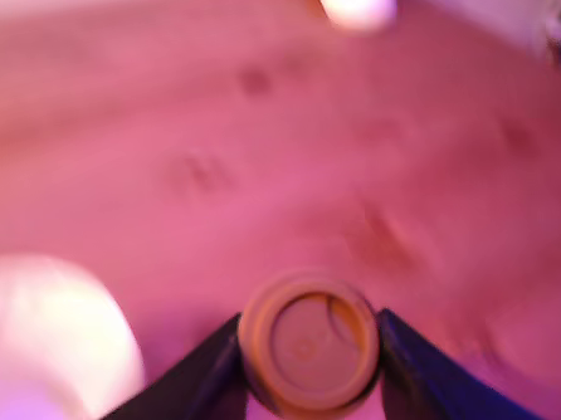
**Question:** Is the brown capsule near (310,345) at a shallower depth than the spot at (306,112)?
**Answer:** Yep

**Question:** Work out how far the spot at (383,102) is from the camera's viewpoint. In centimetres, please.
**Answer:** Looks like 50.1 centimetres.

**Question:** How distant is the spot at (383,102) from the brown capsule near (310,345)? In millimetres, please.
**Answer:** About 418 millimetres.

